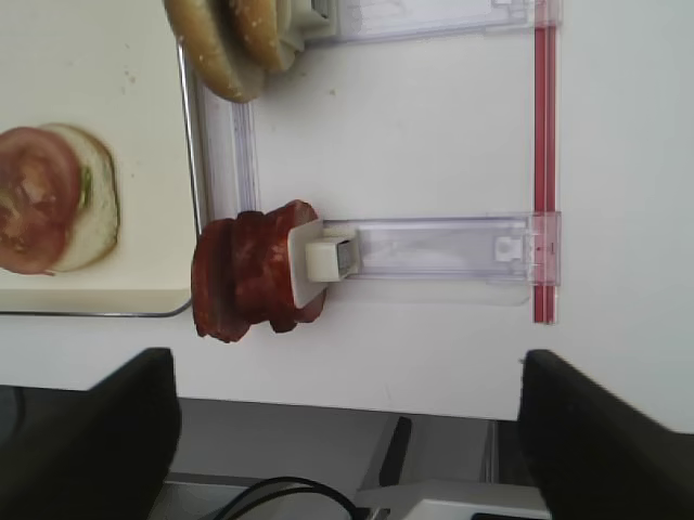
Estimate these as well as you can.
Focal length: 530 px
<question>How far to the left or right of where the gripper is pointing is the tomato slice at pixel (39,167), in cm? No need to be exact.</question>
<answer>left 18 centimetres</answer>
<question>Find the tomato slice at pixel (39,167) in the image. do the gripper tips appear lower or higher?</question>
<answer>lower</answer>
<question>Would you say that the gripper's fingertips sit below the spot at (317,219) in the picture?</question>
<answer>yes</answer>
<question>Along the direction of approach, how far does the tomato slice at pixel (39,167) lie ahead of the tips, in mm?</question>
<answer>204 millimetres</answer>
